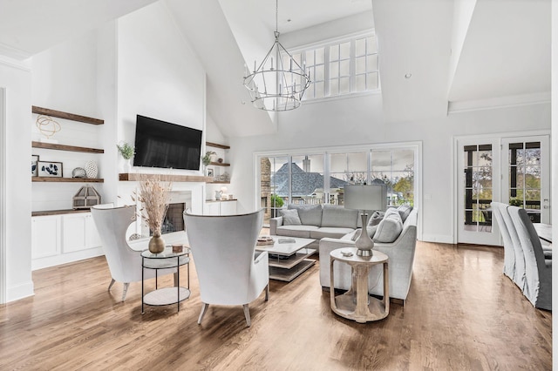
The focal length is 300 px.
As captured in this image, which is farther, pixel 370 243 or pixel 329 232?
pixel 329 232

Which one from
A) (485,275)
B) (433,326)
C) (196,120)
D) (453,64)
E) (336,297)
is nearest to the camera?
(433,326)

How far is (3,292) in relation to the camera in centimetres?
314

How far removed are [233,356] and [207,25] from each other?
6.15 metres

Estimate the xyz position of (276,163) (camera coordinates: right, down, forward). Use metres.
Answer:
(-0.06, -0.62, 8.34)

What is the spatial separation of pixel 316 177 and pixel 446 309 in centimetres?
505

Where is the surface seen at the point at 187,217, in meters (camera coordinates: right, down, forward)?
(-0.77, 0.27, 2.51)

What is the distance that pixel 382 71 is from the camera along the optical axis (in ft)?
18.9

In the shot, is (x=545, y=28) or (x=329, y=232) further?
(x=329, y=232)

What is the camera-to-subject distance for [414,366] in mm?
2066

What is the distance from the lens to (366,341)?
238 centimetres

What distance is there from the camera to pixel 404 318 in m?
2.81

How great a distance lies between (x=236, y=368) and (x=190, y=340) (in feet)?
1.82

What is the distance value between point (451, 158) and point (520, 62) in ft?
6.95

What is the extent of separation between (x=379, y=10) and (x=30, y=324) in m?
5.91

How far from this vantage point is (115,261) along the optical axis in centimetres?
320

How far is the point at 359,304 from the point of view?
9.02 feet

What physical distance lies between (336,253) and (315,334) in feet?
2.63

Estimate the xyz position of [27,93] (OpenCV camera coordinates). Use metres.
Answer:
(-2.78, -1.02, 3.33)

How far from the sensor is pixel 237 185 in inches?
345

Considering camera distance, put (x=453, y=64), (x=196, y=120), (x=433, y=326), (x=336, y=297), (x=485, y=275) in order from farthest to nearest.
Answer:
(x=196, y=120)
(x=453, y=64)
(x=485, y=275)
(x=336, y=297)
(x=433, y=326)

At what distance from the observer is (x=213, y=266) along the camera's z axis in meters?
2.56

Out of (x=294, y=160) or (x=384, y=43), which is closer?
(x=384, y=43)
